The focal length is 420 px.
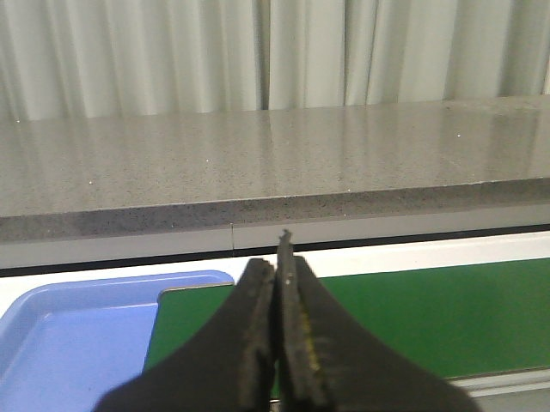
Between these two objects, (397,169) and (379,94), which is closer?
(397,169)

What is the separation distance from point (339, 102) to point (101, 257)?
822 millimetres

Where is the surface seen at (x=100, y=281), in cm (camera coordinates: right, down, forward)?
(-22.2, 12.0, 53.6)

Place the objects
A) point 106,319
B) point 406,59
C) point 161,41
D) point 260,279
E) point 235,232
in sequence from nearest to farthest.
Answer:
1. point 260,279
2. point 106,319
3. point 235,232
4. point 161,41
5. point 406,59

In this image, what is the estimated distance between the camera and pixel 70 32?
3.520 ft

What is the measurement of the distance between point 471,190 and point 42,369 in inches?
23.47

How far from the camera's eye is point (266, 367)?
0.083 meters

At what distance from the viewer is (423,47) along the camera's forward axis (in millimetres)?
1202

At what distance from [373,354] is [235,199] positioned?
1.808 feet

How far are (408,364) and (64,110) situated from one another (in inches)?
50.50

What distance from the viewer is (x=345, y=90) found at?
1.235m

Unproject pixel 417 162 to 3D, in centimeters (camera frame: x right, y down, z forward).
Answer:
(24.2, -4.2, 72.2)

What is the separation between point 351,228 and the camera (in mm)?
647

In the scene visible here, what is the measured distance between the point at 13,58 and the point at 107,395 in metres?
1.253

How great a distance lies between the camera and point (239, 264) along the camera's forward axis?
62.5cm

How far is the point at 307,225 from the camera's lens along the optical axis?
63.9 centimetres

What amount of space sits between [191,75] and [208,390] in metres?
1.174

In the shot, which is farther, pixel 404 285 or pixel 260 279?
pixel 404 285

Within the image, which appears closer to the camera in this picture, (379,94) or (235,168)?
(235,168)

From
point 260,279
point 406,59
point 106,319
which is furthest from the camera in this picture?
point 406,59

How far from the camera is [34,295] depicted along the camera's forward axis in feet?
1.686

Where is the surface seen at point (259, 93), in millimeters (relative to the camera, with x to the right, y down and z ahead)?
(-45, -268, 1214)

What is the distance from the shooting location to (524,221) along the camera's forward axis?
67.1cm
